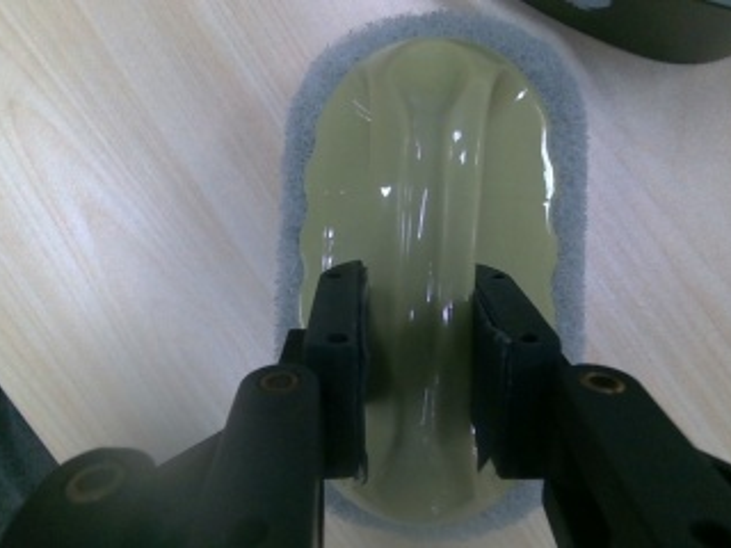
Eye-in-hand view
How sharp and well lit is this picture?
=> The picture is a bit soft and grainy, with light reflecting off shiny surfaces and the gripper looking quite dark.
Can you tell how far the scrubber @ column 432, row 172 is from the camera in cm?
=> Looks like 9.2 cm.
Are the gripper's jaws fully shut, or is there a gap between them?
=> The jaws are partly open, with a gap between them.
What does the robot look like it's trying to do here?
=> It seems to be grasping, or about to grasp, a scrubbing brush by its raised handle.
